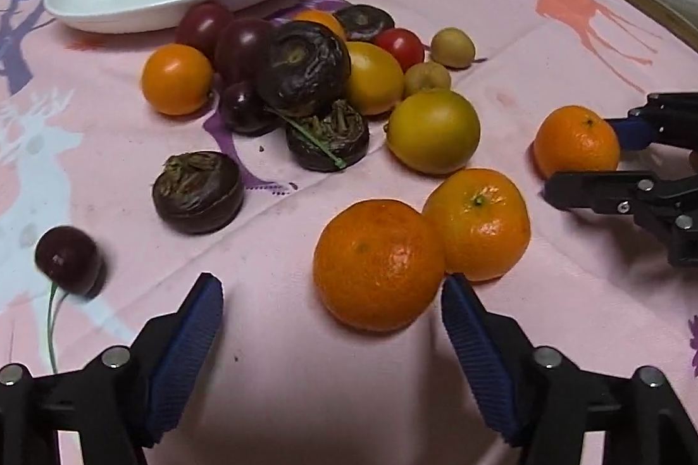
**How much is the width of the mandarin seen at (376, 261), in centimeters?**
4.2

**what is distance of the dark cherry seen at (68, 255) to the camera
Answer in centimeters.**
11.8

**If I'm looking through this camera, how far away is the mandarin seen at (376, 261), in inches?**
4.5

